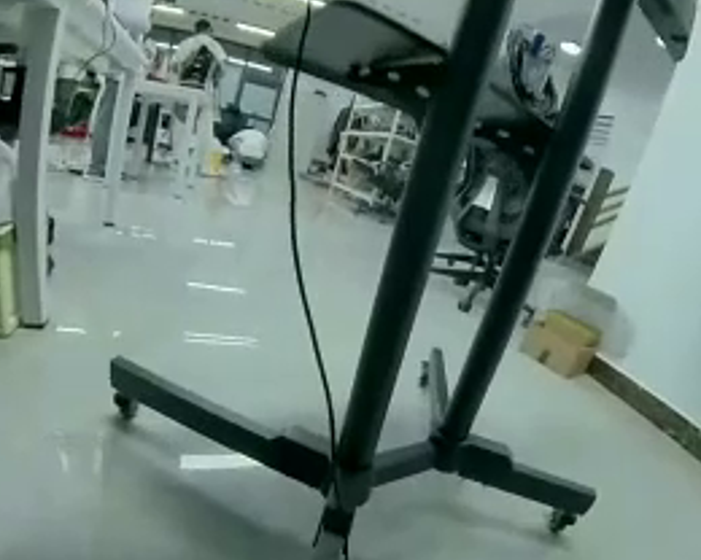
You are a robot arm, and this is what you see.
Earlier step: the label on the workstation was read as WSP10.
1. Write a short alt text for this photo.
A tilted view of a dark wheeled stand on a shiny floor in a workspace, with people and furniture in the background.
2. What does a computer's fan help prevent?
Overheating
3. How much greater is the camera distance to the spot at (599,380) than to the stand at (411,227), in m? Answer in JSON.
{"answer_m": 1.055}
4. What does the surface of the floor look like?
Smooth and glossy, with light reflections
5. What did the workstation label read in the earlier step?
The workstation label read WSP10.
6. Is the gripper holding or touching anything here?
No gripper fingers are clearly visible, and nothing can be seen being held.
